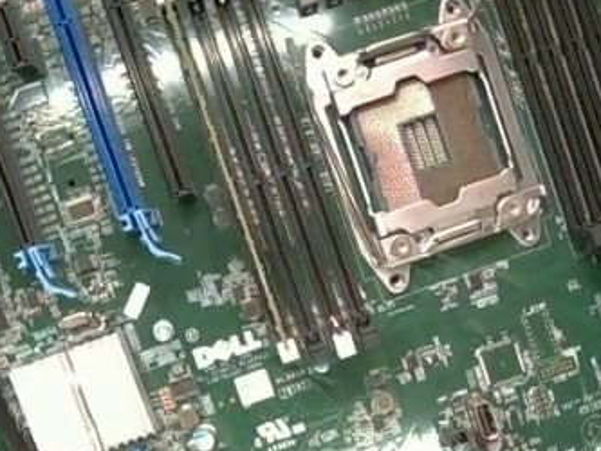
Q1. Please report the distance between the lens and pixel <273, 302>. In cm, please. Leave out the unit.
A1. 27.3

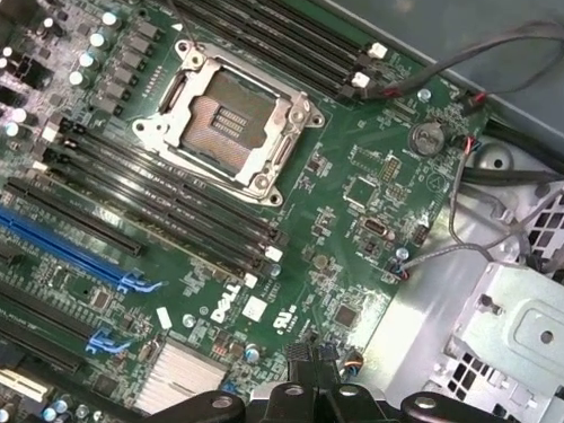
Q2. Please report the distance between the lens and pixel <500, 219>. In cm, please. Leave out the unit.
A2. 29.9

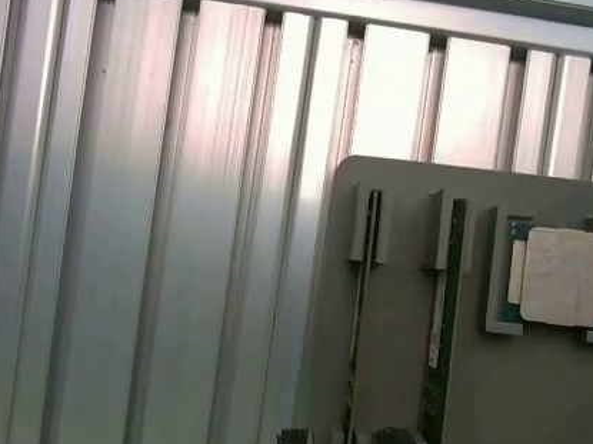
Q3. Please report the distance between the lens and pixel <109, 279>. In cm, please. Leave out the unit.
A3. 26.6

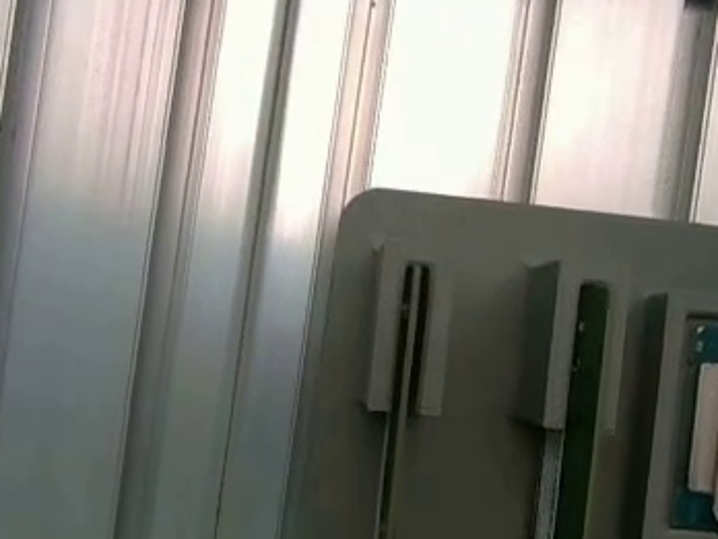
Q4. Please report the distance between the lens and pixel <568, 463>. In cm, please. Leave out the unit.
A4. 16.9

